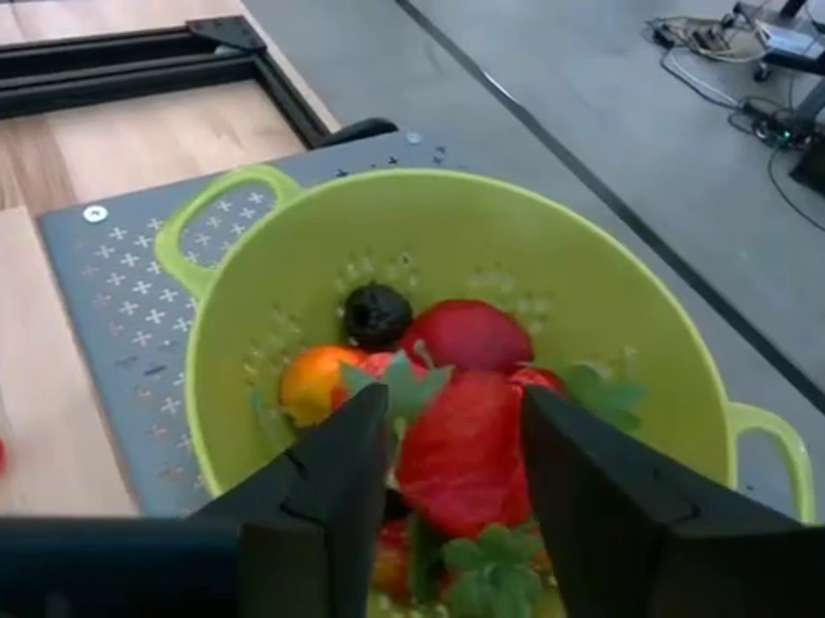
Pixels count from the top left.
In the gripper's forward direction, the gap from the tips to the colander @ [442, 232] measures 11 cm.
